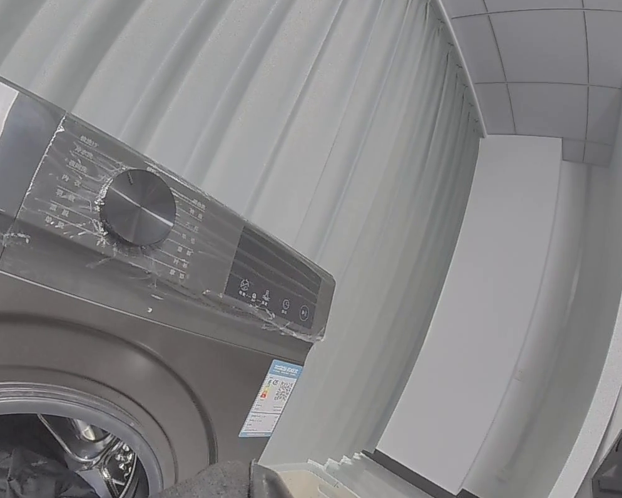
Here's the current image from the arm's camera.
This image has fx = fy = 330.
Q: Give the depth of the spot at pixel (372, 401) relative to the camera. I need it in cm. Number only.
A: 196.8
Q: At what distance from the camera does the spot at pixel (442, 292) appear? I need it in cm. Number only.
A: 255.3
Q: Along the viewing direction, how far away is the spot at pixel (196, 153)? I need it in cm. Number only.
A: 81.2
